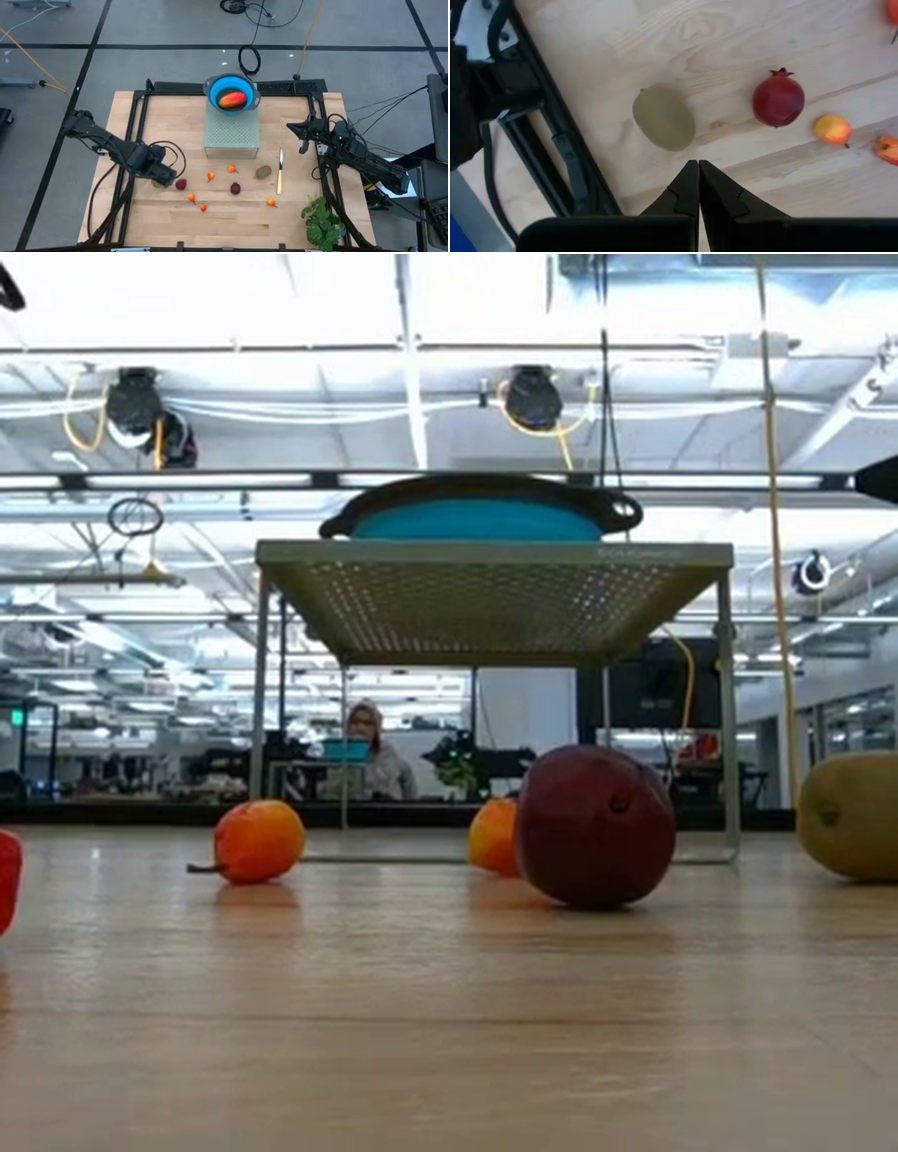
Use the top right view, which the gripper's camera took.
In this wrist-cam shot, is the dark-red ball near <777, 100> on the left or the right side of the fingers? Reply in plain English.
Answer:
In the photo, the dark-red ball near <777, 100> is found to the right of the gripper.
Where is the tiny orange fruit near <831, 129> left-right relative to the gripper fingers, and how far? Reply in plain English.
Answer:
I need to move sideways to line up with the tiny orange fruit near <831, 129>, and the move is 14.3 centimeters to the right.
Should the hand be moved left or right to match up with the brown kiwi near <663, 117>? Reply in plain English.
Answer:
To center on the brown kiwi near <663, 117>, the arm must translate left.
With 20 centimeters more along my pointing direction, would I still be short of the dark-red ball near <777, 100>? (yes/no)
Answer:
no
